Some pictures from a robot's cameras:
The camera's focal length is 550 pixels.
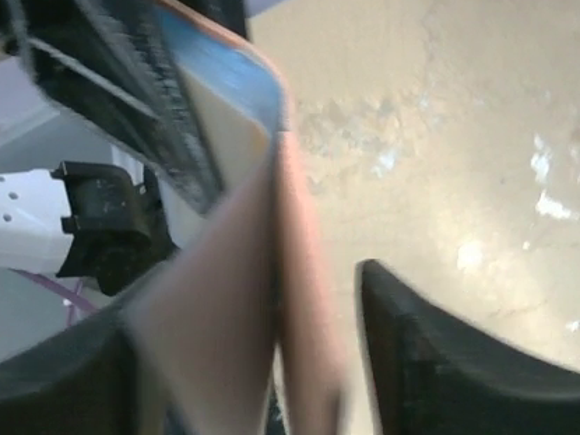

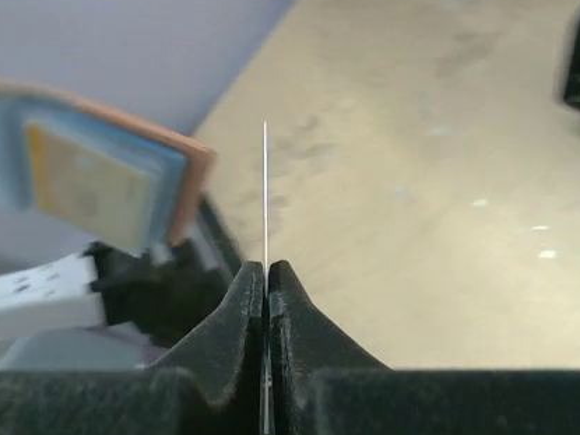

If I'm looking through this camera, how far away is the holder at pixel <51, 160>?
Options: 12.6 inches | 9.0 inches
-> 9.0 inches
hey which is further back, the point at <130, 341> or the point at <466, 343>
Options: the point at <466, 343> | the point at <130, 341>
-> the point at <130, 341>
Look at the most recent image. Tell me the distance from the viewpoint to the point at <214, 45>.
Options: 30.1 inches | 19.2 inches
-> 30.1 inches
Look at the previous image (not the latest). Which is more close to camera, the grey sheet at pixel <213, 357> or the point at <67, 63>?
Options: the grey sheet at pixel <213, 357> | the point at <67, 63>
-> the grey sheet at pixel <213, 357>
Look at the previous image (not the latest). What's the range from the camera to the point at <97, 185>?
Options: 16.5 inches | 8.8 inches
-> 16.5 inches
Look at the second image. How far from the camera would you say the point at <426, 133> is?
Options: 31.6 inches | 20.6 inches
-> 20.6 inches
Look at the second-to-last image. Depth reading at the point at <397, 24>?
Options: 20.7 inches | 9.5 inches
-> 20.7 inches
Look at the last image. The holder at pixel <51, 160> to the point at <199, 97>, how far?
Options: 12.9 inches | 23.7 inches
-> 23.7 inches
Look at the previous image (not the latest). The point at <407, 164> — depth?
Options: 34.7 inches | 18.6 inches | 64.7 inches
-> 18.6 inches
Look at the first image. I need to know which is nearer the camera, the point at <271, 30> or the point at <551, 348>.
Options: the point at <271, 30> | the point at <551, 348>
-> the point at <551, 348>
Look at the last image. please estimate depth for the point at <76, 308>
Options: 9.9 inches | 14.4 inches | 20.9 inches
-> 20.9 inches
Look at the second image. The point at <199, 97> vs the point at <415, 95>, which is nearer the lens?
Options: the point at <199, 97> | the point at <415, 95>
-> the point at <415, 95>
